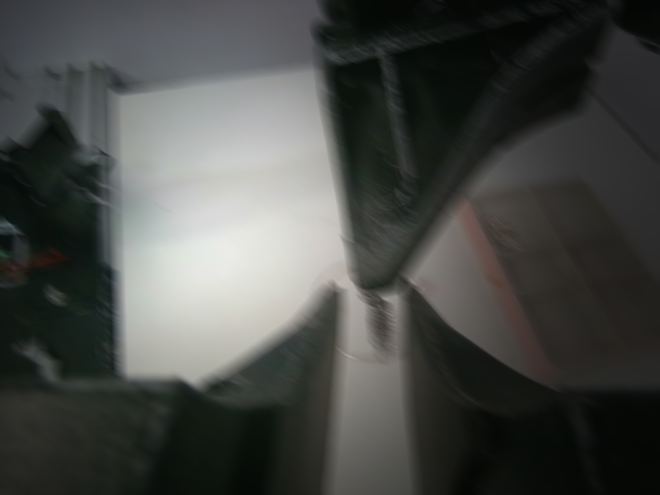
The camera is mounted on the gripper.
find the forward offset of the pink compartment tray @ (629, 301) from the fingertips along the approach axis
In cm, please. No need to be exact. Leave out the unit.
18
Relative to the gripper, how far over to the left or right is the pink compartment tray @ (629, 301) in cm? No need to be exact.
right: 28
